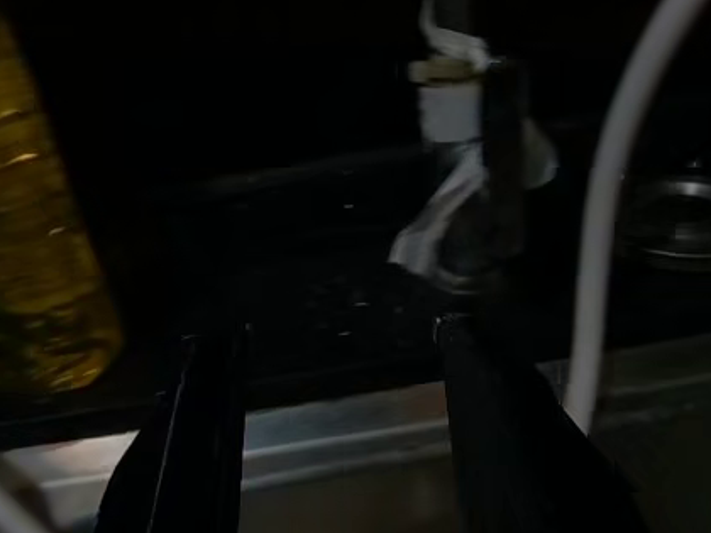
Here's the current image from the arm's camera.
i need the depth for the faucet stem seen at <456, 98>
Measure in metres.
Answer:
0.262 metres.
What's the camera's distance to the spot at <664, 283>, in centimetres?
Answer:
30.6 centimetres.
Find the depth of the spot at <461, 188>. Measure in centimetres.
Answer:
25.1 centimetres.
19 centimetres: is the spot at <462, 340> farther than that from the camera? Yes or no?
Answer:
No.
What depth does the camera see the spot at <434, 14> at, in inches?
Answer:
10.1 inches.
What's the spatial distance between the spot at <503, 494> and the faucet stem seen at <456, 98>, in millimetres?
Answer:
205 millimetres.
